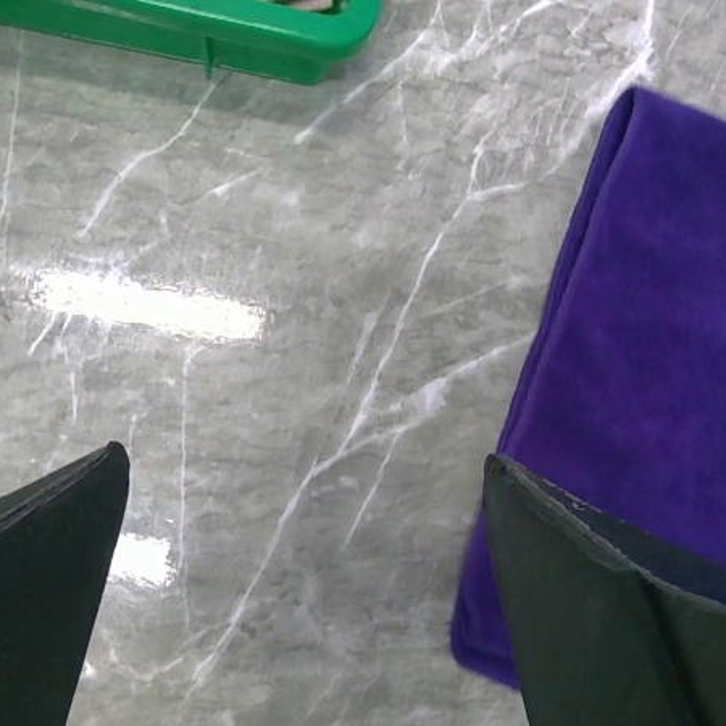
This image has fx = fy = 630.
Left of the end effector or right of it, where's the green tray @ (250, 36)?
left
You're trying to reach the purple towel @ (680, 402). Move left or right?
right
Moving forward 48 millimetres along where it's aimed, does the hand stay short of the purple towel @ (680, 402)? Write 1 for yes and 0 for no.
1
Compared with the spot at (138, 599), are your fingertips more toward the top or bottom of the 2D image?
top
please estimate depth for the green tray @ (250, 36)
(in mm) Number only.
227
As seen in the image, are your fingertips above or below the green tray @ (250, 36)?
below
